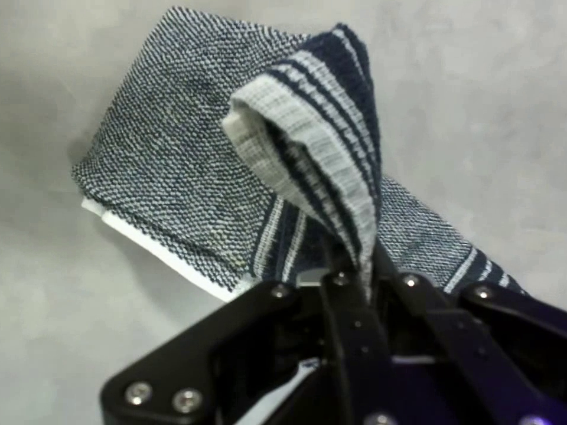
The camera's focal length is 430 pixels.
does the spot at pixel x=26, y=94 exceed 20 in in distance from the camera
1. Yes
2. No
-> 2. No
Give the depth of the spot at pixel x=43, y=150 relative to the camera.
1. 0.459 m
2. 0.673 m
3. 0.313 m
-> 3. 0.313 m
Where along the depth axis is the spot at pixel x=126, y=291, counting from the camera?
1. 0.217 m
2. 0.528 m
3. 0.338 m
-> 3. 0.338 m
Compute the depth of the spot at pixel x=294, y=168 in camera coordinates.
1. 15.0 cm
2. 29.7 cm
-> 1. 15.0 cm
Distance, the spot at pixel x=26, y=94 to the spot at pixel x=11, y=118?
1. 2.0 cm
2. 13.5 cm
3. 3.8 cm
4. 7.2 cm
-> 1. 2.0 cm
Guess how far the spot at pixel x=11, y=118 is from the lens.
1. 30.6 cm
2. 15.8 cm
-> 1. 30.6 cm
